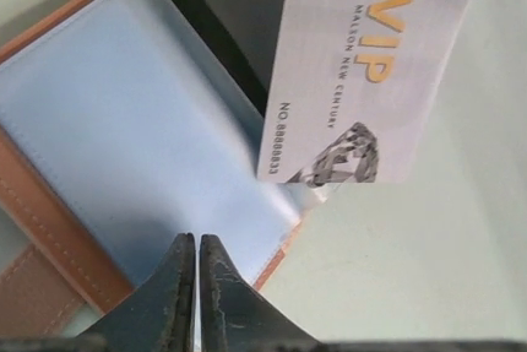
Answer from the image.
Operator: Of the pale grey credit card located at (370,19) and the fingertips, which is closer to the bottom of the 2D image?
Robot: the fingertips
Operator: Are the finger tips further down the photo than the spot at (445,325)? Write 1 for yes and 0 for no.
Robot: 0
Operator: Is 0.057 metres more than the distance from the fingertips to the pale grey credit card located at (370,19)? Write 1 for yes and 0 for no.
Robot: 0
